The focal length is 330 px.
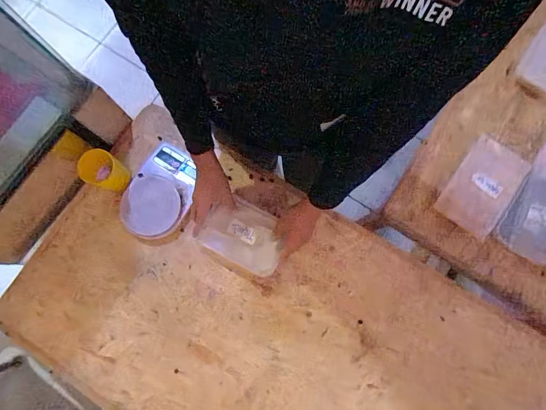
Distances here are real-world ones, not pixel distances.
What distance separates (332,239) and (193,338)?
356mm

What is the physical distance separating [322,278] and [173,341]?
0.332m

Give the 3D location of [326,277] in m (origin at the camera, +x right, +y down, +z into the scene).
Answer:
(0.113, 0.153, 0.704)

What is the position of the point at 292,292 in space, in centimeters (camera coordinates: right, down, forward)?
(4.1, 18.4, 70.1)

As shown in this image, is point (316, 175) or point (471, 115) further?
point (471, 115)

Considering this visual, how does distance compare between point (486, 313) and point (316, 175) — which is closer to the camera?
point (316, 175)

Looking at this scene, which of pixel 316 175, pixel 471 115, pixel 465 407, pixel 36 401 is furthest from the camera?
pixel 36 401

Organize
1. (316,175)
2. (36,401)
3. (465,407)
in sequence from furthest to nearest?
1. (36,401)
2. (465,407)
3. (316,175)

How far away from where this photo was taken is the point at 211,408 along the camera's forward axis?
2.167 feet

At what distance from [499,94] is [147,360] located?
98.4 centimetres

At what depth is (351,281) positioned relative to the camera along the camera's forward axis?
2.296 ft

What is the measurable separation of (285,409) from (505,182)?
2.142 ft

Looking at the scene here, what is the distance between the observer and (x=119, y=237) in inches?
28.55

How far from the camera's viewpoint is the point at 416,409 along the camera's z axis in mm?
644

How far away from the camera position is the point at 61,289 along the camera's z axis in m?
0.704

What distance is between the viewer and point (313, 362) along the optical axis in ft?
2.214

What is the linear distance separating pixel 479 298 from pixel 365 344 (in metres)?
0.263

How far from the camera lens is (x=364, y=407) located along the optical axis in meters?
0.654

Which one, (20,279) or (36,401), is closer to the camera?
(20,279)

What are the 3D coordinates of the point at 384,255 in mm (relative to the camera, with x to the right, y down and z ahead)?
(239, 109, 713)

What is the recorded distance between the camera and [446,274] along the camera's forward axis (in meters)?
0.704

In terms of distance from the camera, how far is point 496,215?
69.3 cm

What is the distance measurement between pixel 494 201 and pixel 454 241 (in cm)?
11.5
